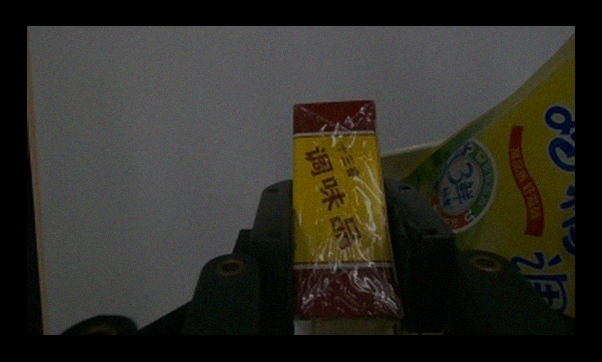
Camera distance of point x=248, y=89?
Maybe 254 millimetres.

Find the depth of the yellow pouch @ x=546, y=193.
I'd say 109 millimetres.

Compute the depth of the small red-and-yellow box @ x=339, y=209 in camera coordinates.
91 millimetres, roughly.

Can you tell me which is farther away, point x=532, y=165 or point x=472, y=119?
The more distant is point x=472, y=119.

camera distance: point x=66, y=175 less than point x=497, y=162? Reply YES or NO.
NO

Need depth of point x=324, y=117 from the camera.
Close to 112 millimetres.

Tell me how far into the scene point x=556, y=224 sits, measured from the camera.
About 103 millimetres from the camera.

